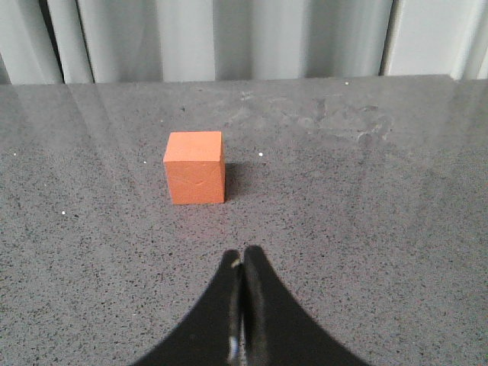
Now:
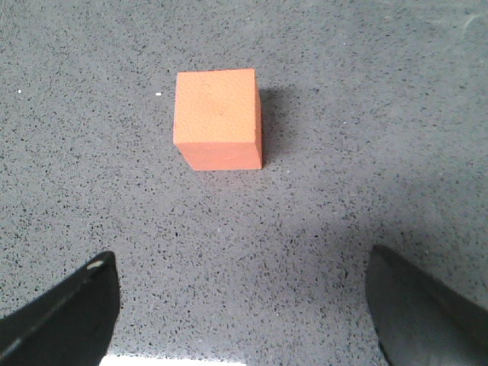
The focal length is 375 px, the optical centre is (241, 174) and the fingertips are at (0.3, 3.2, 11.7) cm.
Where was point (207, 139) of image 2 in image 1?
[186, 159]
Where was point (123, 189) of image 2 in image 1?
[114, 216]
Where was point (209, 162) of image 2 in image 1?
[185, 190]
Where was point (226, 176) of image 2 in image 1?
[196, 207]
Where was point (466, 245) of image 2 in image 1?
[375, 242]
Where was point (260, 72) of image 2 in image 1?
[226, 155]
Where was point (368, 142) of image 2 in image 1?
[300, 189]
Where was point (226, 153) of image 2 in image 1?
[199, 177]
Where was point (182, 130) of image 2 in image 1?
[170, 155]
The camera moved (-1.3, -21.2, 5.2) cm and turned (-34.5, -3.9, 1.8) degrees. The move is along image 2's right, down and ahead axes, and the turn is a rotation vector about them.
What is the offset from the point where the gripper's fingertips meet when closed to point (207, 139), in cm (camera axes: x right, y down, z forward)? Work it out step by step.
Match in image 1: (186, 159)
Lens distortion: small
With the camera's turn undone = (186, 159) rotated by (34.5, 3.9, -1.8) degrees = (198, -103)
Disparity in y = -103 − 139 = -242 px
Pixels from centre = -103 − 174 = -277 px
Depth = (focal length × move down − pixels from centre × move ahead) ÷ disparity = (375 × (-21.2) − (-277) × 5.2) ÷ (-242) = (-7950 − (-1440.4)) ÷ (-242) = -6509.6 ÷ (-242) = 26.9 cm
Right of the camera = (x − centre x) × depth ÷ focal length = (207 − 241) × 26.9 ÷ 375 = -2.4 cm
Down from the camera = (y − centre y) × depth ÷ focal length = (139 − 174) × 26.9 ÷ 375 = -2.5 cm
From the fingertips = (right, down, depth) − fingertips = (-2.4, -2.5, 26.9) − (0.3, 3.2, 11.7) = (-2.7, -5.7, 15.2) cm
Between the fingers? no
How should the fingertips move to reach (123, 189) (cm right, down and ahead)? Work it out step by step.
Match in image 1: (114, 216)
Lens distortion: small
With the camera's turn undone = (114, 216) rotated by (34.5, 3.9, -1.8) degrees = (127, -20)
Disparity in y = -20 − 189 = -209 px
Pixels from centre = -20 − 174 = -194 px
Depth = (focal length × move down − pixels from centre × move ahead) ÷ disparity = (375 × (-21.2) − (-194) × 5.2) ÷ (-209) = (-7950 − (-1008.8)) ÷ (-209) = -6941.2 ÷ (-209) = 33.2 cm
Right of the camera = (x − centre x) × depth ÷ focal length = (123 − 241) × 33.2 ÷ 375 = -10.4 cm
Down from the camera = (y − centre y) × depth ÷ focal length = (189 − 174) × 33.2 ÷ 375 = 1.3 cm
From the fingertips = (right, down, depth) − fingertips = (-10.4, 1.3, 33.2) − (0.3, 3.2, 11.7) = (-10.7, -1.9, 21.5) cm
Between the fingers? no
